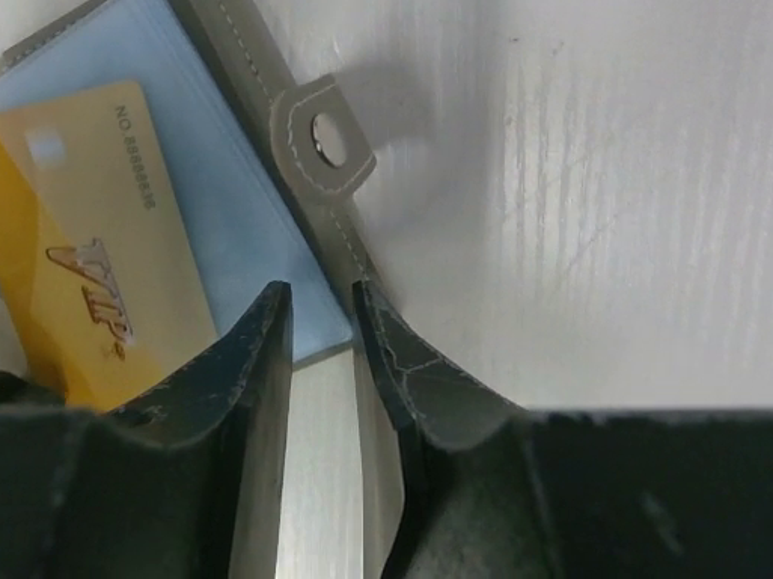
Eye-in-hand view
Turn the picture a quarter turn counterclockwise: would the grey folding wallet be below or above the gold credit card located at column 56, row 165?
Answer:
above
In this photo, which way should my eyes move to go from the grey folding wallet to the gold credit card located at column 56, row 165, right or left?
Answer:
left
